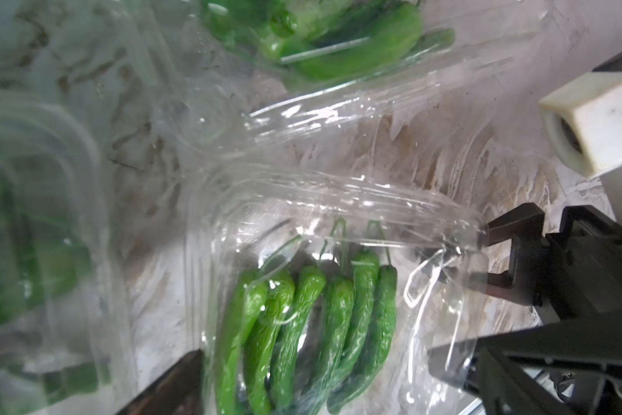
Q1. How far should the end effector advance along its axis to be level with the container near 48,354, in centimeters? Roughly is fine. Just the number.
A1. 2

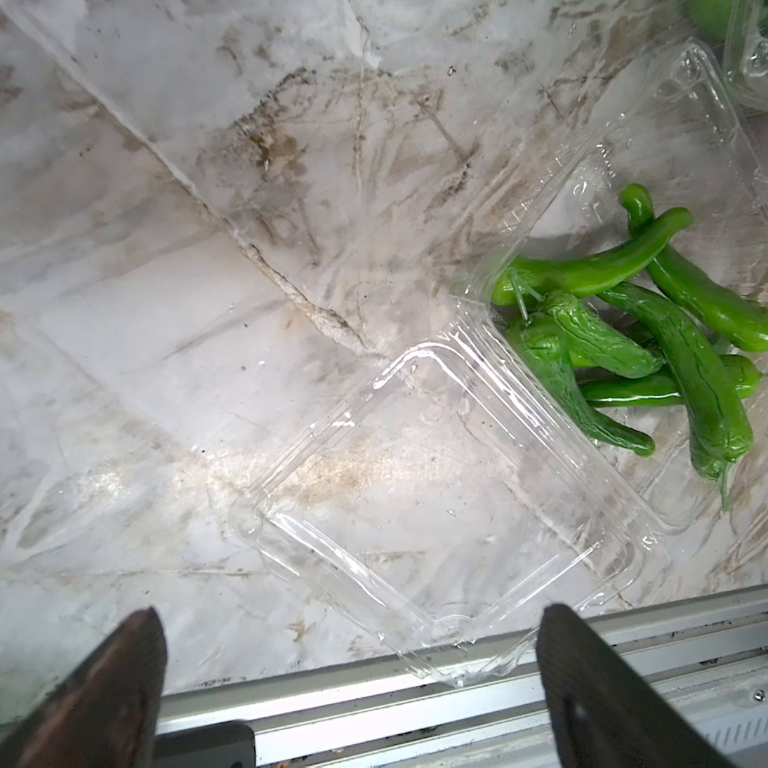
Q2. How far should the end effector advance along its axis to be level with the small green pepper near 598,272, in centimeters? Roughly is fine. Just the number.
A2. 16

